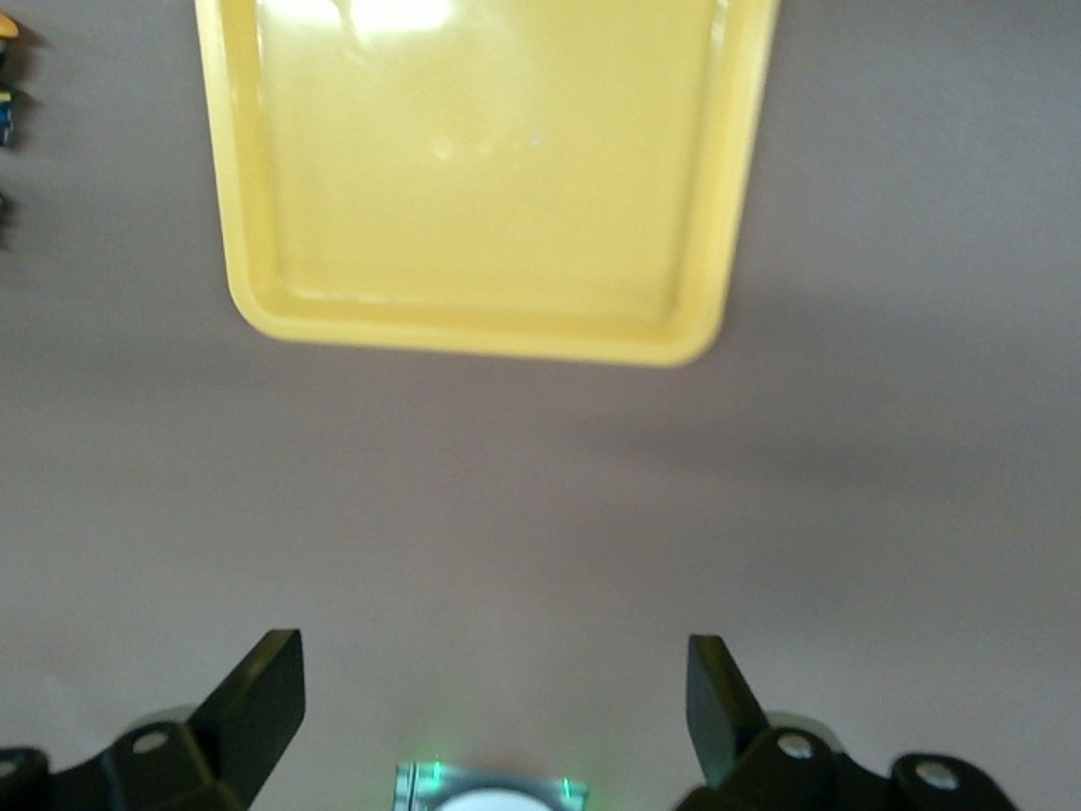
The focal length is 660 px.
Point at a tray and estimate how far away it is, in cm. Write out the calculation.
Pixel: (456, 176)
Endpoints: (218, 182), (744, 182)
Apparent size = 744 - 218 = 526 px
True size ≈ 33.5 cm
Depth = focal length * true size / apparent size = 660 * 33.5 / 526 = 42.0 cm
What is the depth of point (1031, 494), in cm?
52.0
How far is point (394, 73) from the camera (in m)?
0.414
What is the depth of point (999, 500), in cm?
52.3
